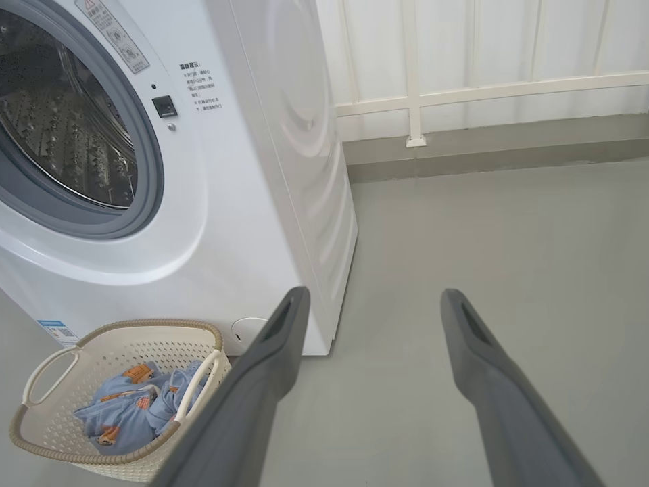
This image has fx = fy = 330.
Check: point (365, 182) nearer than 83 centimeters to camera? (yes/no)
No
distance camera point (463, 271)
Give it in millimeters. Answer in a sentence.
From where the picture was taken, point (463, 271) is about 702 millimeters away.
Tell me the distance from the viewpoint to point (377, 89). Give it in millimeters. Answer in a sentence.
The distance between the lens and point (377, 89) is 1126 millimeters.
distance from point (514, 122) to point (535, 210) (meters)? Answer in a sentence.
distance from point (514, 122) to point (535, 210) is roughly 0.521 meters
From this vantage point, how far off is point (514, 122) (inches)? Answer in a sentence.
In camera coordinates, point (514, 122) has a depth of 45.7 inches.
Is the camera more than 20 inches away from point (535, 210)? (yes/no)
Yes
